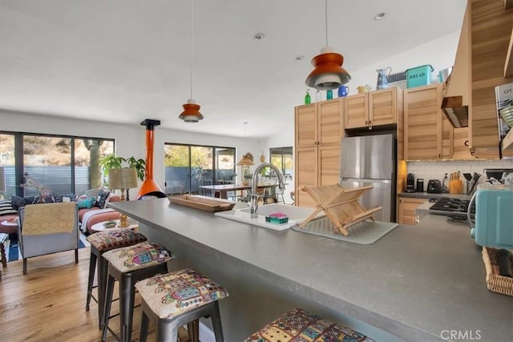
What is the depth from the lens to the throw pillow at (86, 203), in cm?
510.5
